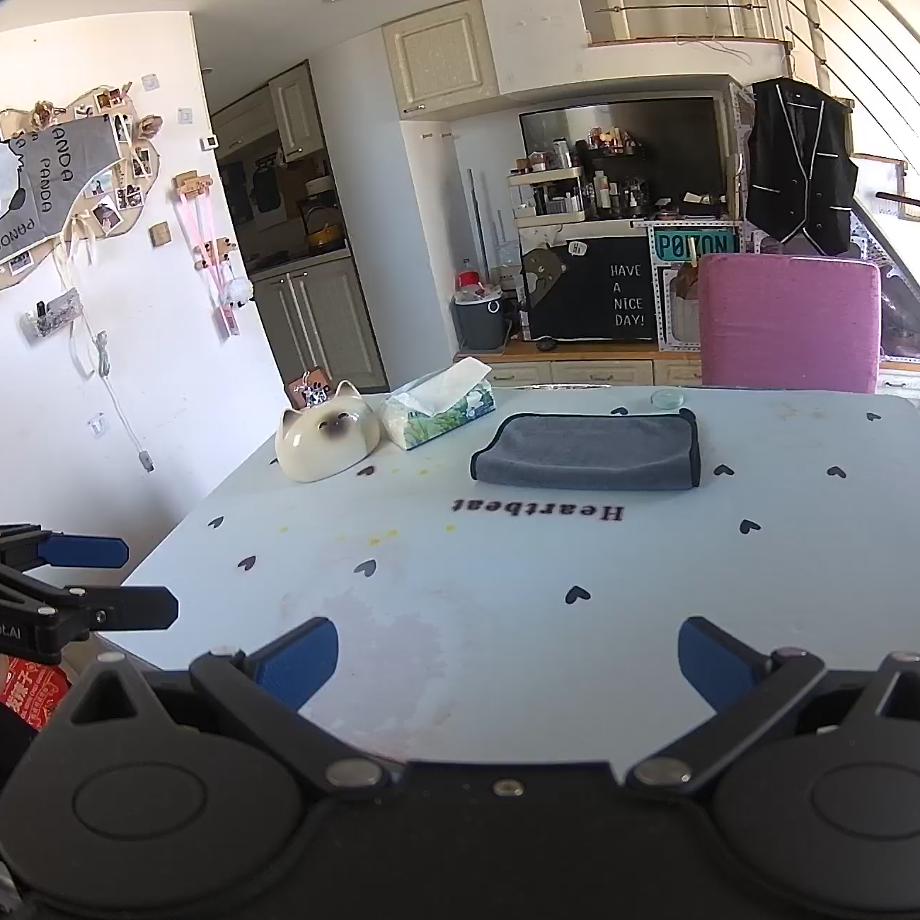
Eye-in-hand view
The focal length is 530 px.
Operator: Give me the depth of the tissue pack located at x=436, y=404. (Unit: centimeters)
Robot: Looks like 82 cm.
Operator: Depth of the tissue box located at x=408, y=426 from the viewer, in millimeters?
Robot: The tissue box located at x=408, y=426 sits about 794 mm away.
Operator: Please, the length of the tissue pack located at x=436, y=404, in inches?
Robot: I'd say 7 in.
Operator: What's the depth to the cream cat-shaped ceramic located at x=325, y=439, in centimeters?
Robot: Its depth is about 77 cm.
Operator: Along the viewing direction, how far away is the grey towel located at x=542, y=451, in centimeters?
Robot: Looks like 73 cm.
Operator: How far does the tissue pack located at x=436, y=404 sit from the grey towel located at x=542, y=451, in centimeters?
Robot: About 20 cm apart.
